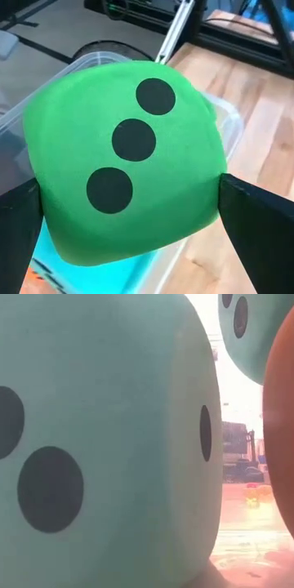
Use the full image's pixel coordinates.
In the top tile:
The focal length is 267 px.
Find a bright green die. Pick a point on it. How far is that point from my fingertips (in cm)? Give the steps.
Where the fingertips would meet: at (137, 190), depth ≈ 10.9 cm
Bright green die: at (125, 171), depth ≈ 10.1 cm
Forward = object depth − fingertip depth = 10.1 − 10.9 = -0.8 cm
Right of the fingertips ≈ -0.5 cm
Down from the fingertips ≈ -0.9 cm
Distance = √(forward² + right² + down²) = √((-0.8)² + (-0.5)² + (-0.9)²) = 1.3 cm
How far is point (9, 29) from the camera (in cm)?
214.8
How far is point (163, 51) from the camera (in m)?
0.533
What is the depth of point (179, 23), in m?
0.523
